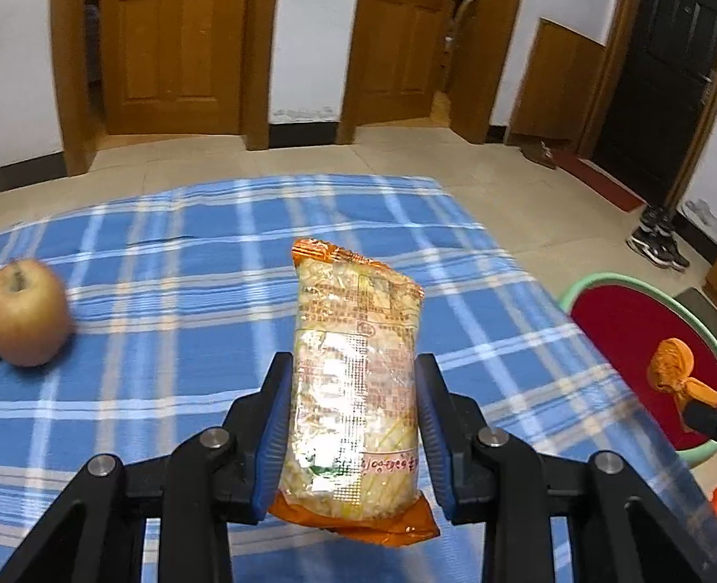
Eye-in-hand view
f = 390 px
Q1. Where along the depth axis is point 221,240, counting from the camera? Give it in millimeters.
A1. about 314 mm

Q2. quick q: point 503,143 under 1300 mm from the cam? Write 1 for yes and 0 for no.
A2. 0

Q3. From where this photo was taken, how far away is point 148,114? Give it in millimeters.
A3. about 1659 mm

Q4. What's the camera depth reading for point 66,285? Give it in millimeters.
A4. about 249 mm

